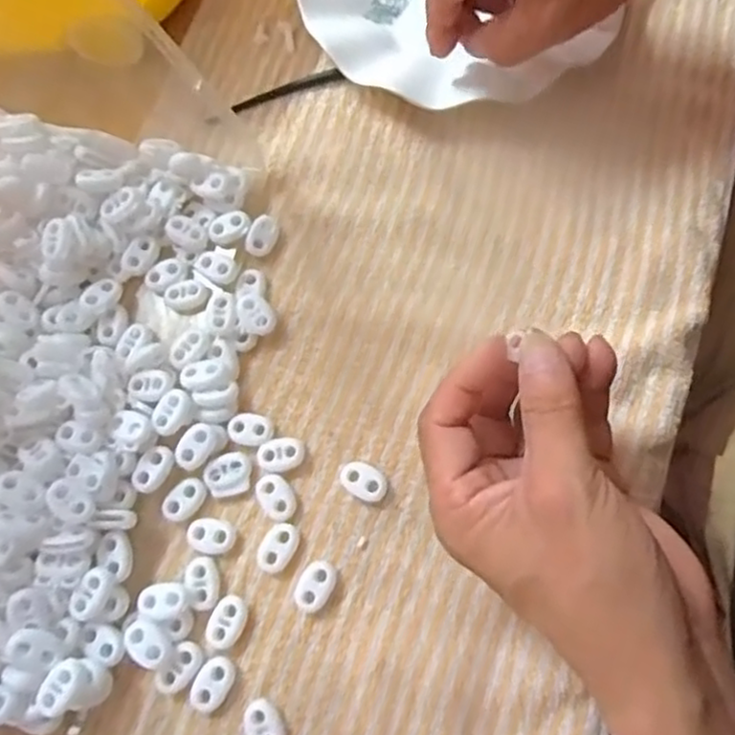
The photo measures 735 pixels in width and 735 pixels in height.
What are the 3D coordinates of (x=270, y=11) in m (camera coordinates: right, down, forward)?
(-0.057, -0.209, 0.404)

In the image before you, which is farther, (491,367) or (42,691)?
(42,691)

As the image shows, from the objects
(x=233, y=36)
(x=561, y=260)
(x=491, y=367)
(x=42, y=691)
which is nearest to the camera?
(x=491, y=367)

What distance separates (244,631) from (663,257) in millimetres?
265

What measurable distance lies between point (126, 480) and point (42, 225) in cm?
13.5

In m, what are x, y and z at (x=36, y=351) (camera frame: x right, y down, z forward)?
(-0.157, -0.008, 0.350)

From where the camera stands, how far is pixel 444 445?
27.5 centimetres

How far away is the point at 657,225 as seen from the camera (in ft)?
1.129

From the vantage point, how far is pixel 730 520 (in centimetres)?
34.4

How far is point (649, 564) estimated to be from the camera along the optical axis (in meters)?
0.230

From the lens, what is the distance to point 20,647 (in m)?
0.313

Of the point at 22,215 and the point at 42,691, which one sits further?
the point at 22,215

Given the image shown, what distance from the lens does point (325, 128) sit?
388 mm

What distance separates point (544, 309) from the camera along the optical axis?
0.343 meters

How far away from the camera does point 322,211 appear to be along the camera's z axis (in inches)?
14.71

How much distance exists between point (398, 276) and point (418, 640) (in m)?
0.171

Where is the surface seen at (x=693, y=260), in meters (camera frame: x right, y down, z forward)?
(0.161, -0.052, 0.333)

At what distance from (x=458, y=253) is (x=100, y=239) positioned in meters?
0.183

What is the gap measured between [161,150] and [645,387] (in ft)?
0.885

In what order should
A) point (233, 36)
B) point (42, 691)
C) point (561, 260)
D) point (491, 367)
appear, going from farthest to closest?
1. point (233, 36)
2. point (561, 260)
3. point (42, 691)
4. point (491, 367)

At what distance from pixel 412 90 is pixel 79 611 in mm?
293

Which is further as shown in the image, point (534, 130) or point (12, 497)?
point (534, 130)

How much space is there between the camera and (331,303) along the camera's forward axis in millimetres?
361
